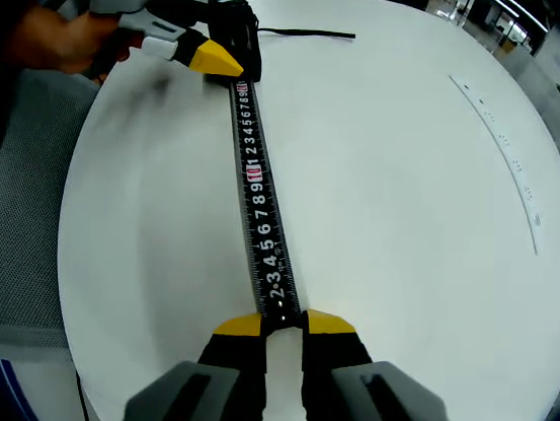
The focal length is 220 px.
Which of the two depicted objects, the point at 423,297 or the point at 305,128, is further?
the point at 305,128

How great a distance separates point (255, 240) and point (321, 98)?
0.479ft

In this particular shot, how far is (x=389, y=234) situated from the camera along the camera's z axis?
5.41 inches

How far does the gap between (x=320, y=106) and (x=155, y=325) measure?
228 mm

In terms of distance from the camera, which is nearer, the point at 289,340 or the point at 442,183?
the point at 289,340

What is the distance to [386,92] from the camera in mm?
184

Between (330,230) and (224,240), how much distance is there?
0.072 m

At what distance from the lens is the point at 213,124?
17.5 cm

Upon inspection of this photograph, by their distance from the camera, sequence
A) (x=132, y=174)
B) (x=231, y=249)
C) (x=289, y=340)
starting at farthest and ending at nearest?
(x=132, y=174) > (x=231, y=249) > (x=289, y=340)

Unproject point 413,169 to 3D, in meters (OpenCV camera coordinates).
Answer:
(0.113, -0.034, 0.153)

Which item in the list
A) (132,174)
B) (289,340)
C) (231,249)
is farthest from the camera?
(132,174)

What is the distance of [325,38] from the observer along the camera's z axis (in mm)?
225

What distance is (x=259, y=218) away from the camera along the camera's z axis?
125mm

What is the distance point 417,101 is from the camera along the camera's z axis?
18.1cm

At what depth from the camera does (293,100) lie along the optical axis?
180mm

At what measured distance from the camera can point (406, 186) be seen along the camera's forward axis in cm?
14.8

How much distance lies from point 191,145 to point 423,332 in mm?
240

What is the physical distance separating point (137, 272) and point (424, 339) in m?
0.225

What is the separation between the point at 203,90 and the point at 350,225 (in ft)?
0.647

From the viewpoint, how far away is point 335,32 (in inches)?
8.58

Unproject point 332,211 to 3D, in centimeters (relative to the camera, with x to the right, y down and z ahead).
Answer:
(3.6, 0.1, 14.5)

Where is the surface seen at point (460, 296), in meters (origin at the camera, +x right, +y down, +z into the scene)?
(0.146, 0.071, 0.117)

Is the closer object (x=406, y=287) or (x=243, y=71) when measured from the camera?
(x=406, y=287)
